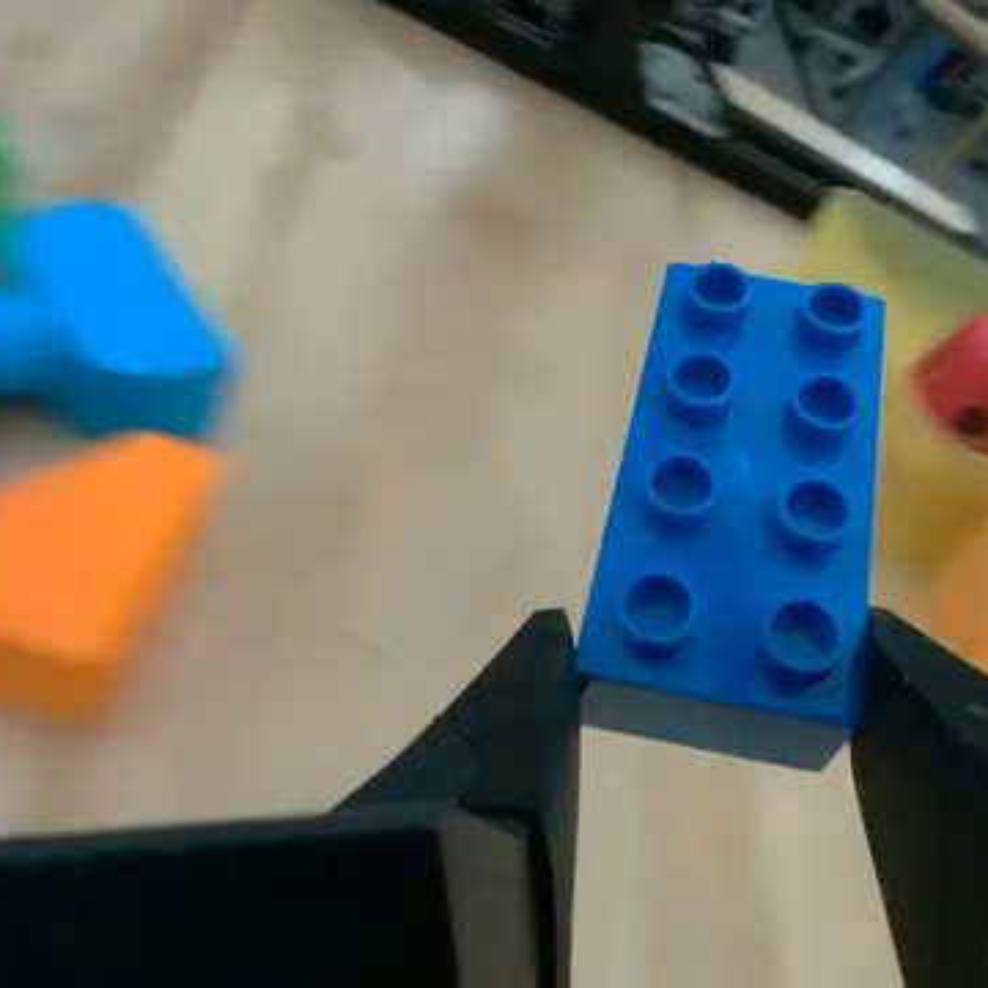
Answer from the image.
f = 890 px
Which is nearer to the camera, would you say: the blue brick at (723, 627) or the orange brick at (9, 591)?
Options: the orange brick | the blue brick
the blue brick
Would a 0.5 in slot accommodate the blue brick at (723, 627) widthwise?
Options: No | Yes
No
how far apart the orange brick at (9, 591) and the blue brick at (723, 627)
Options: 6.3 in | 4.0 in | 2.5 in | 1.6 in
6.3 in
